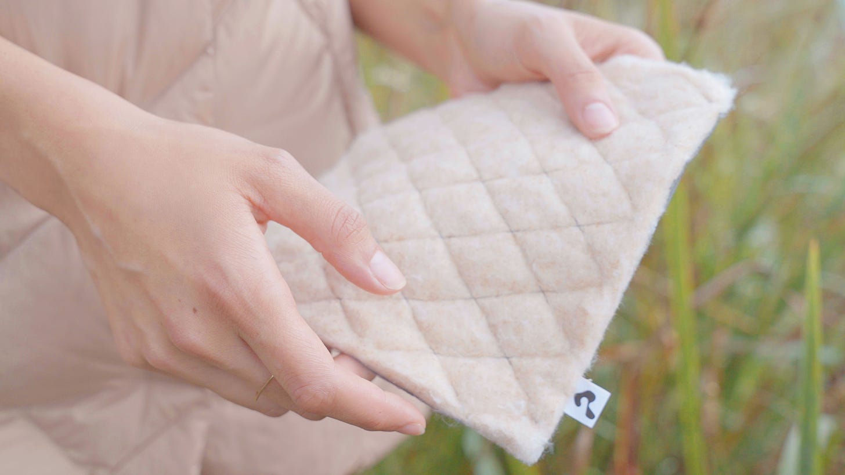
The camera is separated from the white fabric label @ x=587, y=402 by 31 centimetres.
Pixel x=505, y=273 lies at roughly 32 centimetres from the camera.
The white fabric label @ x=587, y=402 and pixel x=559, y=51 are 17 centimetres apart.
